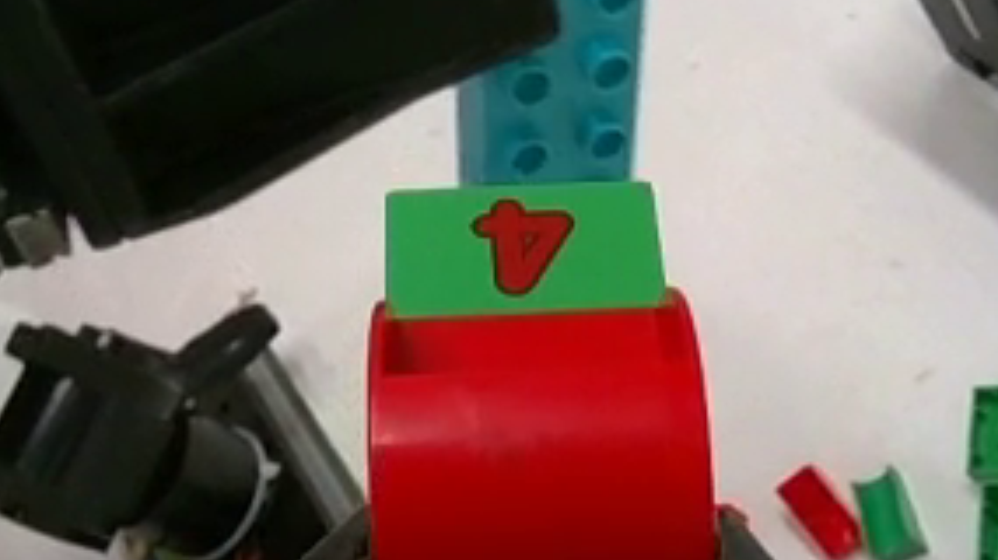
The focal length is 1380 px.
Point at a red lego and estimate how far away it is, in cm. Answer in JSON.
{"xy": [544, 505], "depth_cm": 12.9}
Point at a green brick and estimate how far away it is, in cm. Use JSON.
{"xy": [463, 250], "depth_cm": 14.8}
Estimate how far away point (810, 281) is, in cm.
53.4
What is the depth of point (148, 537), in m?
0.598
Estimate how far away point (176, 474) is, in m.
0.575
